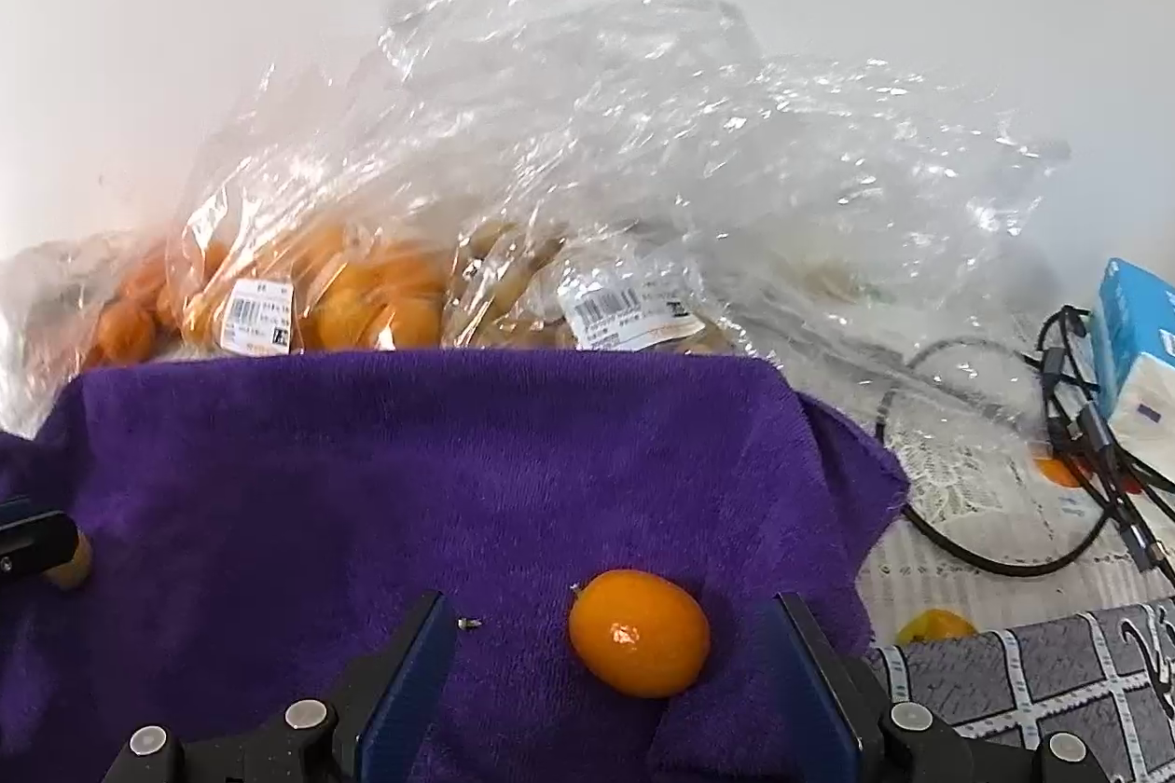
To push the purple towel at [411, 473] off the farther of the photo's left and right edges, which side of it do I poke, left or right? left
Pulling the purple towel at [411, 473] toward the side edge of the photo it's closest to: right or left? left
